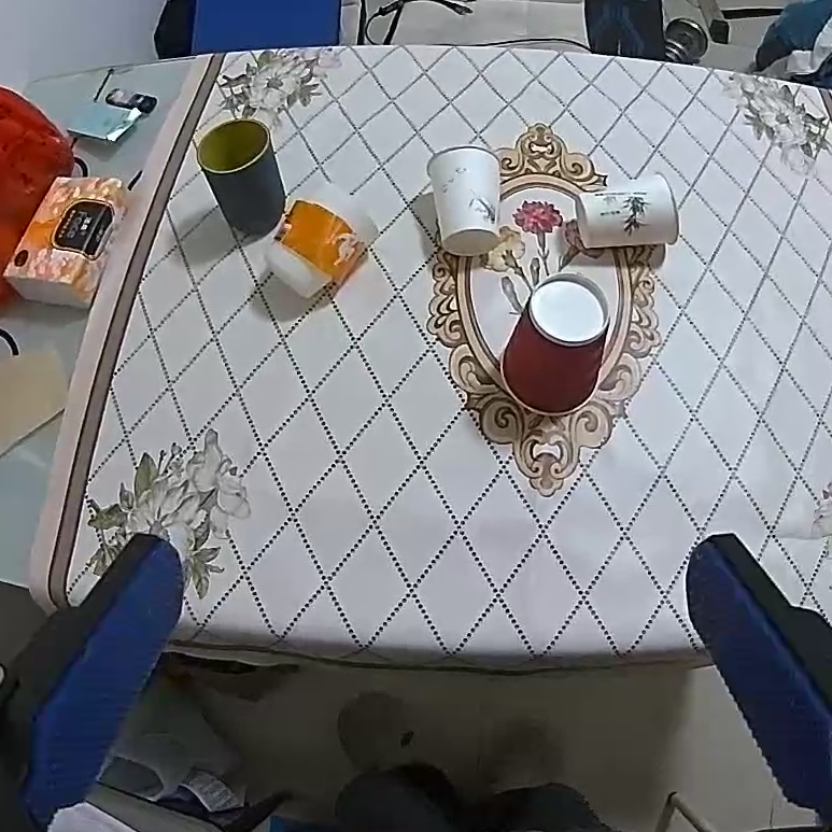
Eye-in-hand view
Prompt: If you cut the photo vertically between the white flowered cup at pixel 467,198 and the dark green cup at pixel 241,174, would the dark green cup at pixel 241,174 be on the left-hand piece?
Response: yes

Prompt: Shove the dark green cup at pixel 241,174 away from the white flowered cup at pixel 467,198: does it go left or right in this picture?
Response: left

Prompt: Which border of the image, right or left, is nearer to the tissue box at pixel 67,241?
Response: left

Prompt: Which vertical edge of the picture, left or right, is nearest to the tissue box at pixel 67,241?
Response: left

